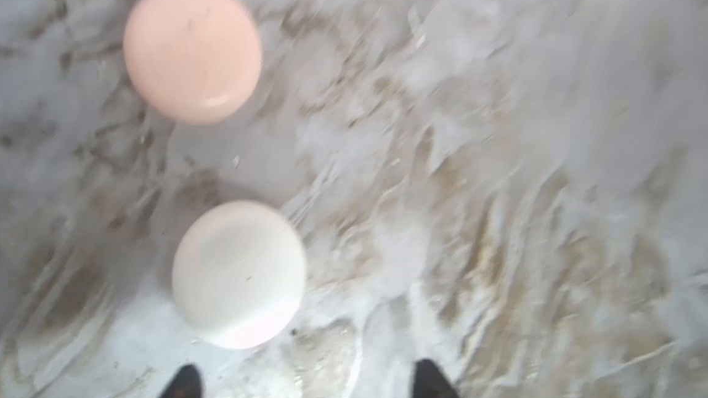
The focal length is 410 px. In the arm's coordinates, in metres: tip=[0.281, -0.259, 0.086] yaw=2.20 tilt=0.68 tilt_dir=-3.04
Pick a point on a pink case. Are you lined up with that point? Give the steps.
Pink case: pixel (191, 52)
Going straight down, the gripper lands at: (235, 323)
Error right in the picture ≈ -0.020 m
Error up in the picture ≈ 0.090 m
Picture right, in the arm's axes = (cos(yaw), sin(yaw)) = (cos(2.20), sin(2.20)) = (-0.589, 0.808)
Picture up, in the arm's axes = (-sin(yaw), cos(yaw)) = (-0.808, -0.589)
Move = error right * picture right + error up * picture up = -0.020 * (-0.589, 0.808) + 0.090 * (-0.808, -0.589) = (-0.061, -0.069) m
New position = tip + move = (0.281, -0.259) + (-0.061, -0.069) = (0.220, -0.328) m
Distance to move = sqrt((-0.061)^2 + (-0.069)^2) = 0.092 m
Lined up (within 0.02 m)? 0.092 >= 0.02, so no
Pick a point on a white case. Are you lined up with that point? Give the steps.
White case: pixel (241, 274)
Going straight down, the gripper lands at: (235, 323)
Error right in the picture ≈ 0.002 m
Error up in the picture ≈ 0.016 m
Picture right, in the arm's axes = (cos(yaw), sin(yaw)) = (cos(2.20), sin(2.20)) = (-0.589, 0.808)
Picture up, in the arm's axes = (-sin(yaw), cos(yaw)) = (-0.808, -0.589)
Move = error right * picture right + error up * picture up = 0.002 * (-0.589, 0.808) + 0.016 * (-0.808, -0.589) = (-0.014, -0.008) m
New position = tip + move = (0.281, -0.259) + (-0.014, -0.008) = (0.267, -0.267) m
Distance to move = sqrt((-0.014)^2 + (-0.008)^2) = 0.016 m
Lined up (within 0.02 m)? 0.016 < 0.02, so yes
